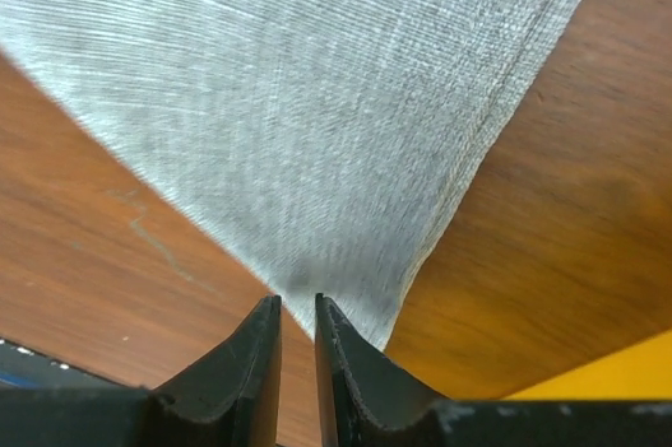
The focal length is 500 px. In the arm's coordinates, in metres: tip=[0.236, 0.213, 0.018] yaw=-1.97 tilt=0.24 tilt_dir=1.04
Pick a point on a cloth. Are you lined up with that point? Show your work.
Cloth: at (311, 91)
Spot straight below the gripper: (305, 276)
Offset right in the picture ≈ 0.001 m
Offset up in the picture ≈ 0.065 m
Picture right, in the arm's axes = (cos(yaw), sin(yaw)) = (cos(-1.97), sin(-1.97)) = (-0.389, -0.921)
Picture up, in the arm's axes = (-sin(yaw), cos(yaw)) = (0.921, -0.389)
Move = offset right × picture right + offset up × picture up = 0.001 × (-0.389, -0.921) + 0.065 × (0.921, -0.389) = (0.059, -0.026) m
Goal = tip + move = (0.236, 0.213) + (0.059, -0.026) = (0.295, 0.187) m
Length of the move = √(0.059² + (-0.026)²) = 0.064 m
Lined up (within 0.02 m)? 0.064 ≥ 0.02, so no
